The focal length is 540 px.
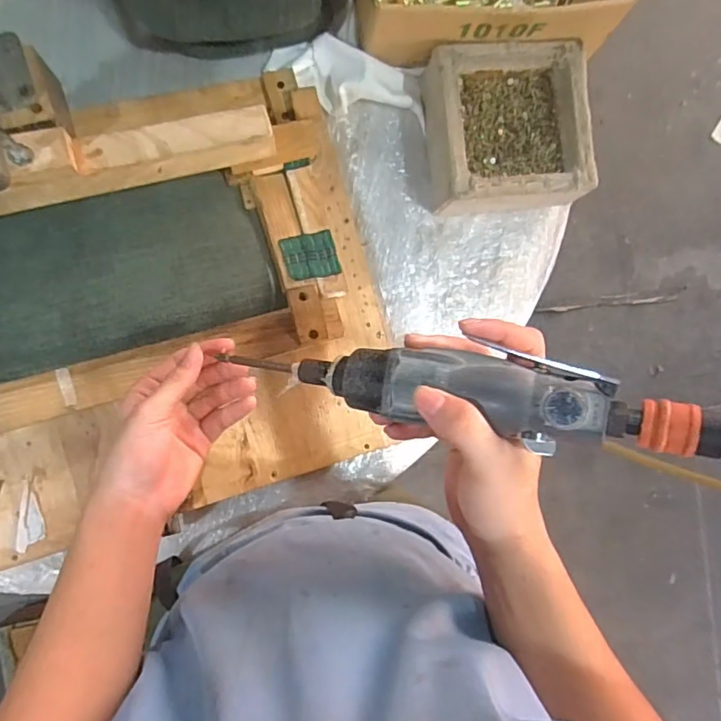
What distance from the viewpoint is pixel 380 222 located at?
0.638 m

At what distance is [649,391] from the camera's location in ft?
5.227

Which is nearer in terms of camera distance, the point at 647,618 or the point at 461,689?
the point at 461,689

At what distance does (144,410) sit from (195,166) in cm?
24.4

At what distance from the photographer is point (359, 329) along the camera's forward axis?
622 mm

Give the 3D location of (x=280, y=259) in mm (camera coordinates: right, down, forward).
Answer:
(-82, -105, 556)

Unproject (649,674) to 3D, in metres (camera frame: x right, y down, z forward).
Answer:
(0.795, 0.866, 1.487)

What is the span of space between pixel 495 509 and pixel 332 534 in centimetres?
15.9

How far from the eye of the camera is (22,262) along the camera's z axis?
0.508m

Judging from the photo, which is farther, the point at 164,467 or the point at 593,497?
the point at 593,497

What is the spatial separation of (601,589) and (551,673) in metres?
1.333

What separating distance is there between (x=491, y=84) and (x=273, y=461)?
1.636 ft

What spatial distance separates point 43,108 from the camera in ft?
1.552

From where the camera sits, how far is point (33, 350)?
0.508m

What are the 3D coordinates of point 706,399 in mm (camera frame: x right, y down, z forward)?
(1046, 117, 1630)

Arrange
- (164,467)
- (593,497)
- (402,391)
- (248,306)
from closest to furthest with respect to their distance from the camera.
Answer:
1. (402,391)
2. (164,467)
3. (248,306)
4. (593,497)

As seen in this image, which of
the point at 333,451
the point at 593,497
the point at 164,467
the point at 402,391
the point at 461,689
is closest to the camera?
the point at 461,689

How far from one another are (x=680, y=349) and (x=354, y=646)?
1.679m

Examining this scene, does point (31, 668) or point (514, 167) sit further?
point (514, 167)

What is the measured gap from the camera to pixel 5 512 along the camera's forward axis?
562 millimetres

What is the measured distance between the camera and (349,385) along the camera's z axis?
35.0 cm

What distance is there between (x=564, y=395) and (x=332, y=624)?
7.13 inches

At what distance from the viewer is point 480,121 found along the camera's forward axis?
632mm
